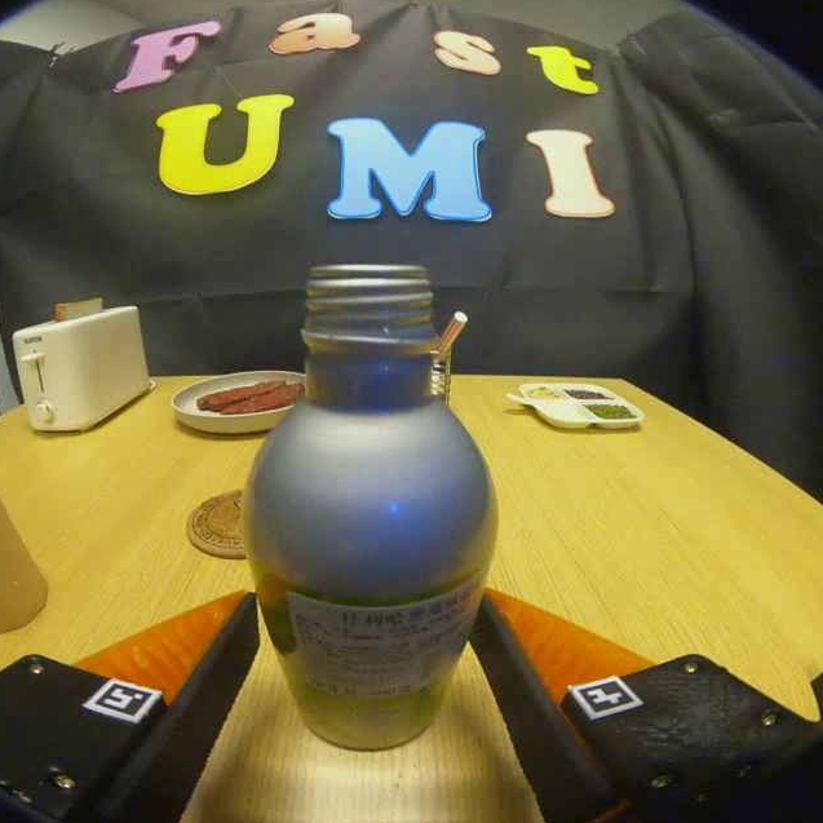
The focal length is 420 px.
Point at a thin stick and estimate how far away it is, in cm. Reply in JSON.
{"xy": [450, 333], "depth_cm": 38.3}
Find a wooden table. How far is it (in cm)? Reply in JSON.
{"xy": [668, 532], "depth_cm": 24.6}
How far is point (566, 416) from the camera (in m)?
0.449
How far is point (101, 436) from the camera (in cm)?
46.8
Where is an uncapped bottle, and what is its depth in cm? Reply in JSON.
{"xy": [368, 507], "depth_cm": 8.4}
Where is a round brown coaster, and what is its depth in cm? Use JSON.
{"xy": [216, 526], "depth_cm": 28.7}
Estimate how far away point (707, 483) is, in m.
0.300
